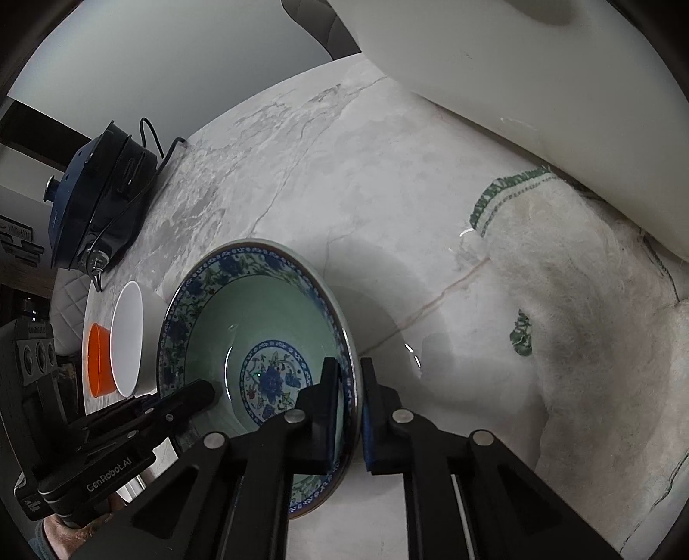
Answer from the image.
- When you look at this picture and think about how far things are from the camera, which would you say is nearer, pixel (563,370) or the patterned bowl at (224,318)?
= pixel (563,370)
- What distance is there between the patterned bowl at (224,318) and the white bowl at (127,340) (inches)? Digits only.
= 6.7
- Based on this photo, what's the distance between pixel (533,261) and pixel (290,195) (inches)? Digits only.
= 6.8
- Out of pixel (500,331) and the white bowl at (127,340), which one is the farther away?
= white bowl at (127,340)
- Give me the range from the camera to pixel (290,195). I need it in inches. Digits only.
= 7.6
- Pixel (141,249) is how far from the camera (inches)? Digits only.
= 12.5
